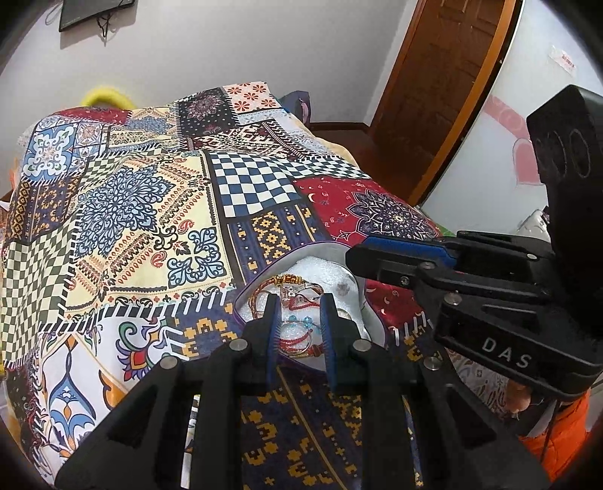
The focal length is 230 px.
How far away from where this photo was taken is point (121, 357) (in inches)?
4.09

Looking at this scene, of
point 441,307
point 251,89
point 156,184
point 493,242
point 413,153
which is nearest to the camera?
point 441,307

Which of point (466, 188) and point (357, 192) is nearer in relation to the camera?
point (357, 192)

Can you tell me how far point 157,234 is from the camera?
0.181 metres

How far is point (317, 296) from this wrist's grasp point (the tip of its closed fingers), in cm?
3.1

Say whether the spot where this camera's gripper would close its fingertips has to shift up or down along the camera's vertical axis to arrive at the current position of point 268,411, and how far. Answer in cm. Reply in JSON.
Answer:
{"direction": "down", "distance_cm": 7.5}

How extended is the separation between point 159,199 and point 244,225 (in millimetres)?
94

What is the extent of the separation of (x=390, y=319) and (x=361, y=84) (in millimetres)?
1965

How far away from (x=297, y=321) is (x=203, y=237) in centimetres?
11.3

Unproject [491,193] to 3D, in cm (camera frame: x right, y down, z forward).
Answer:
(83.9, -21.8, 75.8)

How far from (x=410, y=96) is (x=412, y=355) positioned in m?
1.922

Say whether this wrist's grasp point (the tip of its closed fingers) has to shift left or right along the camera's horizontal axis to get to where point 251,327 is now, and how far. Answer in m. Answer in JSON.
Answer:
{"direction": "left", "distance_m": 0.021}

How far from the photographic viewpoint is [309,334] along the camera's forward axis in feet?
0.460

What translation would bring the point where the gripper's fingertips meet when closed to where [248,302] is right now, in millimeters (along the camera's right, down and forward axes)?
(-34, 4, 12)

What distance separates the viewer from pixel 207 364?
0.066m

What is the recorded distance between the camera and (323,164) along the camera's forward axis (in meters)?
0.372

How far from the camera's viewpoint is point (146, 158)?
0.232 m

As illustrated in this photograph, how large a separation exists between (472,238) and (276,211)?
17.4 centimetres

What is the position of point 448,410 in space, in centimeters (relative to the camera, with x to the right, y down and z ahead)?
(4.1, 4.7, 4.3)

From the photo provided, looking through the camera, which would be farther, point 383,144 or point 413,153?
point 383,144

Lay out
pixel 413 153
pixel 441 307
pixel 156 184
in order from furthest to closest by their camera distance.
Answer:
pixel 413 153
pixel 156 184
pixel 441 307

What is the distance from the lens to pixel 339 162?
387 millimetres

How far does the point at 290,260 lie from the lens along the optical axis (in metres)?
0.166

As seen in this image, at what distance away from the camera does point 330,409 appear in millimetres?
126

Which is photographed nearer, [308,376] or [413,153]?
[308,376]

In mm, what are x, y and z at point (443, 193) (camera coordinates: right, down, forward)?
(714, -250, 1003)

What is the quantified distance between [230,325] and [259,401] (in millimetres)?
60
